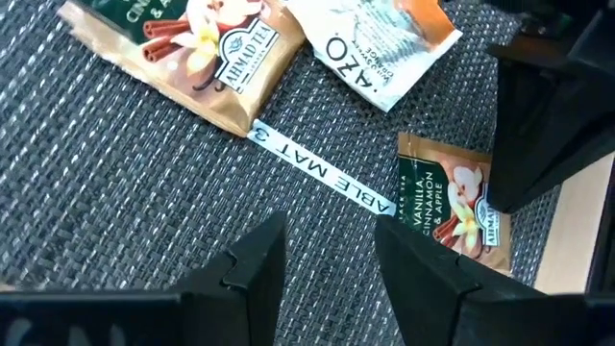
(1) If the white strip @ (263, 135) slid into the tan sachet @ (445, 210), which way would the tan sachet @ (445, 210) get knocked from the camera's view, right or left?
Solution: right
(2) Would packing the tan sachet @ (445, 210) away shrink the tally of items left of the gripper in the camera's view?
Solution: no
